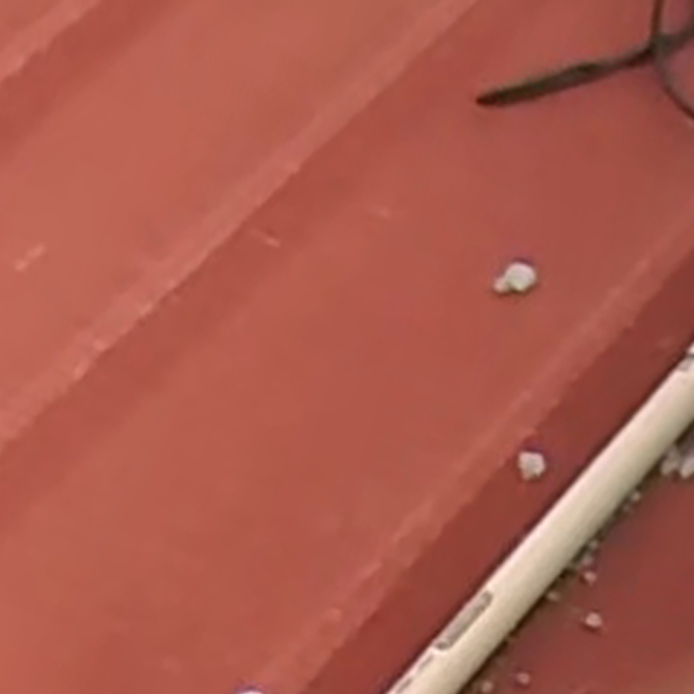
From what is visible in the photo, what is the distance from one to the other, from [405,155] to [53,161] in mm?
247

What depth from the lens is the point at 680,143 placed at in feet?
3.419

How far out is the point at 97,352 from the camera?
105.6 cm

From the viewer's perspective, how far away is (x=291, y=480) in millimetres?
1011

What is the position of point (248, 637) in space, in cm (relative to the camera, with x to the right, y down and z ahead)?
(-5.5, 16.3, 96.0)

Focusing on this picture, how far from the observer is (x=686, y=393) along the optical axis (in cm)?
93.8

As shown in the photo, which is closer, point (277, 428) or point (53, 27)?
point (277, 428)

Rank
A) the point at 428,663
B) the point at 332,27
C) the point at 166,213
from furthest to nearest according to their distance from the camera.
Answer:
the point at 332,27, the point at 166,213, the point at 428,663

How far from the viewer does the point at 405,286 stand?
1.060 meters

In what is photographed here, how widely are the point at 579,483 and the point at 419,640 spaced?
12.3cm

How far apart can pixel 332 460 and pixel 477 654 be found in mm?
172

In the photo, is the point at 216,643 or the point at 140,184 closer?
the point at 216,643

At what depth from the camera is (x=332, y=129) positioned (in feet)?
3.713

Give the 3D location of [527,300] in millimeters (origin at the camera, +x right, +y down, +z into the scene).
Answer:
(112, -29, 1041)

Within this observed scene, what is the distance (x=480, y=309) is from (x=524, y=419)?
0.374ft

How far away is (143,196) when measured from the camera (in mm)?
1127

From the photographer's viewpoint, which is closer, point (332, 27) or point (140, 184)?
point (140, 184)

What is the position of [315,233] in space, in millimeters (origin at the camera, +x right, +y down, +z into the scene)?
(-20, -73, 1081)

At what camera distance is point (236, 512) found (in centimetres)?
100.5

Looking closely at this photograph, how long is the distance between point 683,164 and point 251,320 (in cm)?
29.0

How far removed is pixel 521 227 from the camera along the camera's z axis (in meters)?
1.058

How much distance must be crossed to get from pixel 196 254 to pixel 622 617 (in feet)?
1.203

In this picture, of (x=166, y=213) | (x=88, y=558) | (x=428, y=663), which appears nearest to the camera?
(x=428, y=663)
